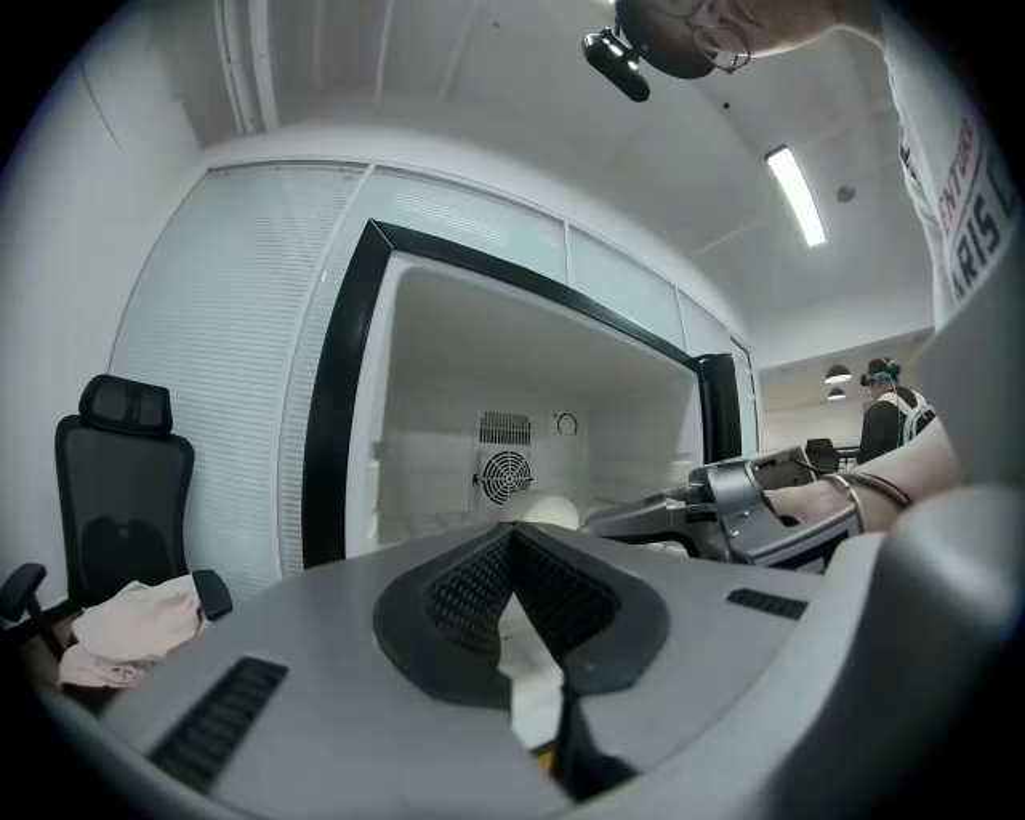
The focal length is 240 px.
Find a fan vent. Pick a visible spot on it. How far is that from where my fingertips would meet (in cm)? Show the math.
Where the fingertips would meet: pixel (527, 517), depth ≈ 11.0 cm
Fan vent: pixel (503, 476), depth ≈ 34.3 cm
Ahead = object depth − fingertip depth = 34.3 − 11.0 = 23.3 cm
Right of the fingertips ≈ -1.9 cm
Down from the fingertips ≈ 4.8 cm
Straight-line distance = √(ahead² + right² + down²) = √(23.3² + (-1.9)² + 4.8²) = 23.9 cm
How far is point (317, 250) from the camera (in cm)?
68.3
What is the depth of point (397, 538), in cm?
27.3
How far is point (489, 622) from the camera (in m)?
0.081
